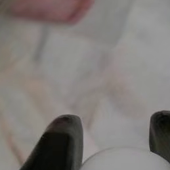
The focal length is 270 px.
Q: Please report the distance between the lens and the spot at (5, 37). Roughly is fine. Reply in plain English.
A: Depth: 80 cm.
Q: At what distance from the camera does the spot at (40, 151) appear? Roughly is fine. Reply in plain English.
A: The spot at (40, 151) sits about 7 cm away.
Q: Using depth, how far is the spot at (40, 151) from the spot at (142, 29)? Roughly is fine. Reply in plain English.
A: Around 63 cm, point to point.
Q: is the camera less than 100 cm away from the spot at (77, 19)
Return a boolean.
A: true
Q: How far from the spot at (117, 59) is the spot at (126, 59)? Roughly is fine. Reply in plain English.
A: approx 2 cm
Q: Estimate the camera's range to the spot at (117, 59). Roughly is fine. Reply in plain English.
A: The spot at (117, 59) sits about 66 cm away.
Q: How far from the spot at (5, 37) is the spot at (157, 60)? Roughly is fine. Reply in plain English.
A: 44 cm or so.
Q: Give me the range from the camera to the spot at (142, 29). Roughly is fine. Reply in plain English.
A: The camera is 66 cm from the spot at (142, 29).
